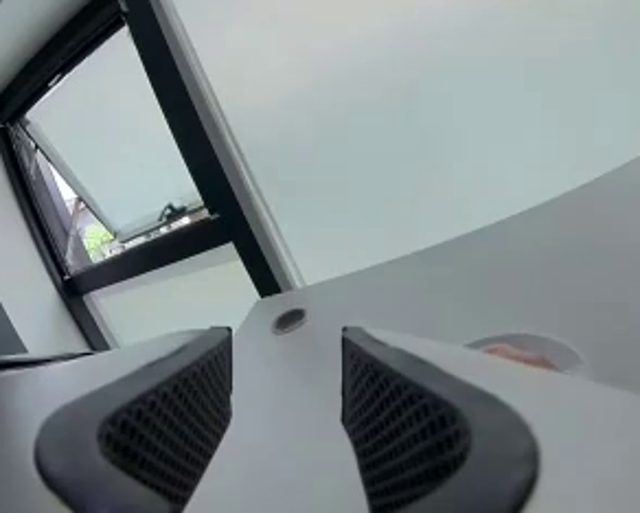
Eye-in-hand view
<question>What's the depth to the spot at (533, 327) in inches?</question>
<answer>13.0 in</answer>
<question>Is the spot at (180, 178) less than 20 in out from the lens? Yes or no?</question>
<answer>No</answer>
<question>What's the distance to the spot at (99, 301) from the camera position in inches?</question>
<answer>50.6 in</answer>
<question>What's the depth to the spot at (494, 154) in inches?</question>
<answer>33.5 in</answer>
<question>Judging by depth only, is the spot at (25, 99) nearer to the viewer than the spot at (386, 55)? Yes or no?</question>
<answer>No</answer>
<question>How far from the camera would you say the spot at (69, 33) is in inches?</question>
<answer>30.8 in</answer>
